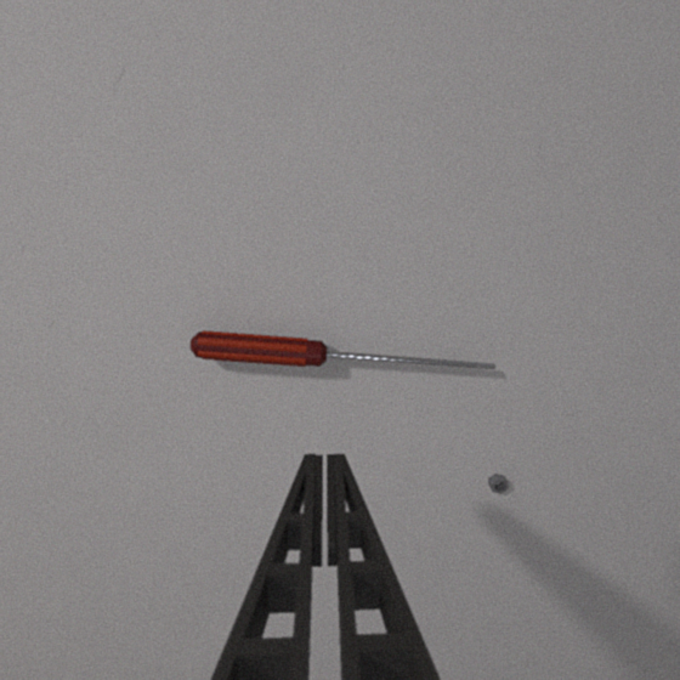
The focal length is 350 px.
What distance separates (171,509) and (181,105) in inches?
8.51

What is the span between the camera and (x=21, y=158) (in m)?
0.150

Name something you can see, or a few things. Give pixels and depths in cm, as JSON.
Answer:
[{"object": "nut", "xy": [500, 486], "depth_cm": 20.4}, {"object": "screwdriver", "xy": [293, 351], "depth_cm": 16.5}]

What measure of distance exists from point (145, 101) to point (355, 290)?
0.390 feet

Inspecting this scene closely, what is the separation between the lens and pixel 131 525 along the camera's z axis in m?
0.216

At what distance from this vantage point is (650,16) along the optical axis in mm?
135

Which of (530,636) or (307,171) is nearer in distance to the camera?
(307,171)

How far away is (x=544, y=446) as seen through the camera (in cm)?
19.8

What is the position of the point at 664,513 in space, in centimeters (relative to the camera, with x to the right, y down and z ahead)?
(20.1, 10.7, 21.4)

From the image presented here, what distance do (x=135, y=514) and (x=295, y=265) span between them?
0.603 ft

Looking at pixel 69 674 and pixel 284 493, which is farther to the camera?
pixel 69 674

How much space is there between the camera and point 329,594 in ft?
0.772

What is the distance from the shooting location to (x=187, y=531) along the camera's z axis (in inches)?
8.56

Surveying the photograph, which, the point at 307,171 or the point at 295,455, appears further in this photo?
the point at 295,455

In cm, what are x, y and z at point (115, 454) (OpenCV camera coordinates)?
(-12.9, 6.6, 19.9)

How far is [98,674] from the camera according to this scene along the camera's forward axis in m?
0.262

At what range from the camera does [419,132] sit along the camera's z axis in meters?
0.148

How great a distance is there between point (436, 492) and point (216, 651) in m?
0.207
